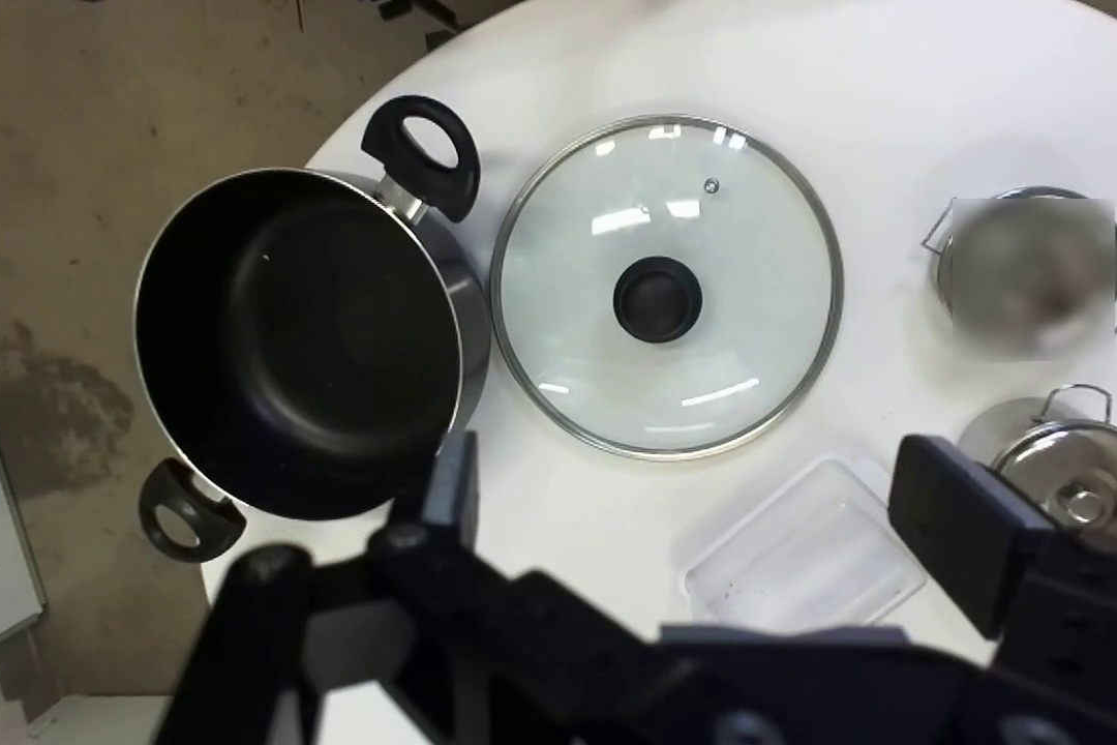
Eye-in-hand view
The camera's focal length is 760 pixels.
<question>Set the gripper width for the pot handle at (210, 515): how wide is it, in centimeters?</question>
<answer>Around 7.8cm, I'd say.</answer>
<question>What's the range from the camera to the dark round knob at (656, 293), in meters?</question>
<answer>0.509m from the camera.</answer>
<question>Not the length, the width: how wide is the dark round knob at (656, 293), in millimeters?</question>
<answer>Maybe 59mm.</answer>
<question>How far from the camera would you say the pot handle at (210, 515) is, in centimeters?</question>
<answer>54.7cm from the camera.</answer>
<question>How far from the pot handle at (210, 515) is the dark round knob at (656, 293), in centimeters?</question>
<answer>Around 35.4cm.</answer>
